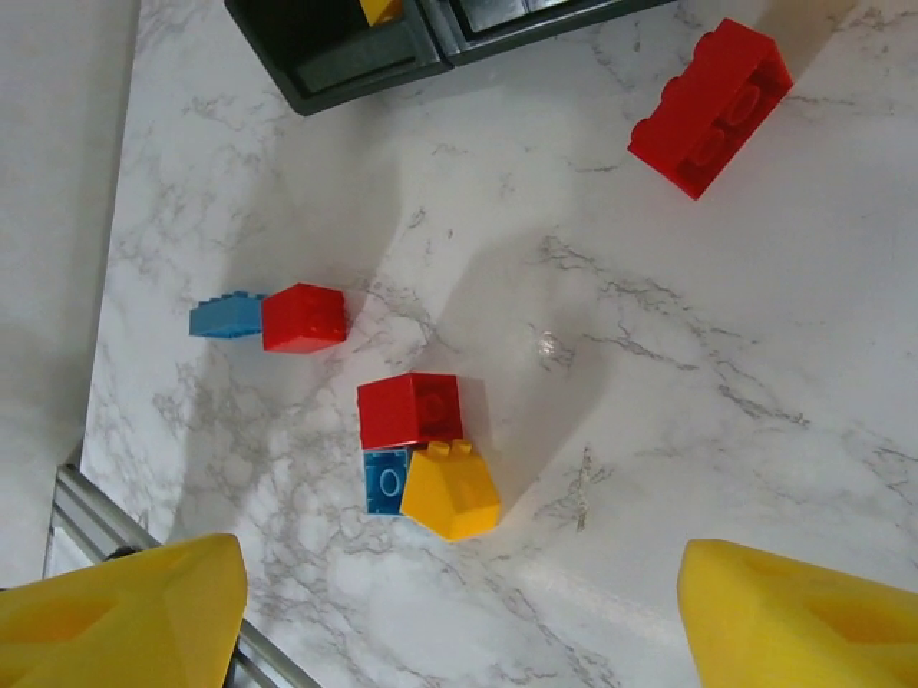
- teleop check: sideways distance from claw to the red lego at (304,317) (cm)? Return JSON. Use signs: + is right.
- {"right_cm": -8.8}
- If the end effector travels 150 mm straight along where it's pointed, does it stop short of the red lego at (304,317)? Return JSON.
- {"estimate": true}
